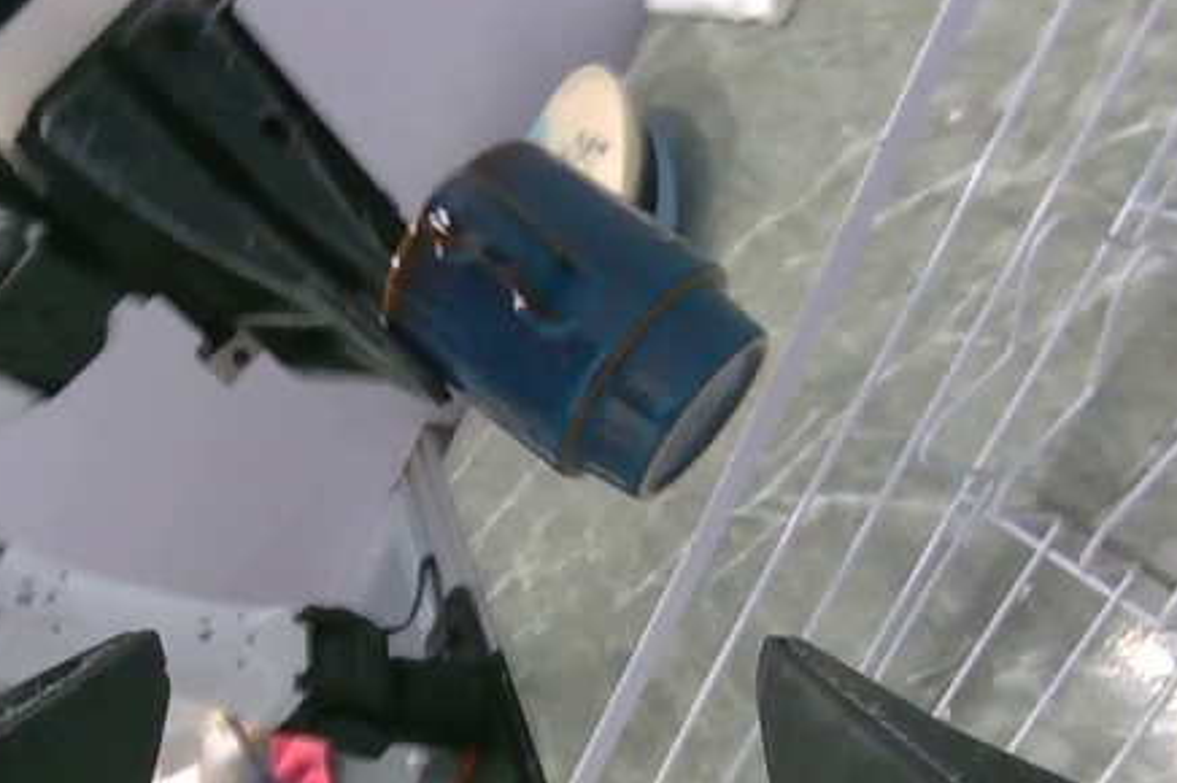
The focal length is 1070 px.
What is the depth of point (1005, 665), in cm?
38.6
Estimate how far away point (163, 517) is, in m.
0.958
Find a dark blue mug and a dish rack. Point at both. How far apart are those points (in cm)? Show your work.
Dark blue mug: pixel (573, 322), depth ≈ 23.9 cm
Dish rack: pixel (1029, 479), depth ≈ 39.3 cm
Difference in the image plane ≈ 18.3 cm
Depth difference = 39.3 − 23.9 = 15.4 cm
Straight-line distance = √(difference in the image plane² + depth difference²) = √(18.3² + 15.4²) = 23.9 cm
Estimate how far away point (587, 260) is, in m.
0.240
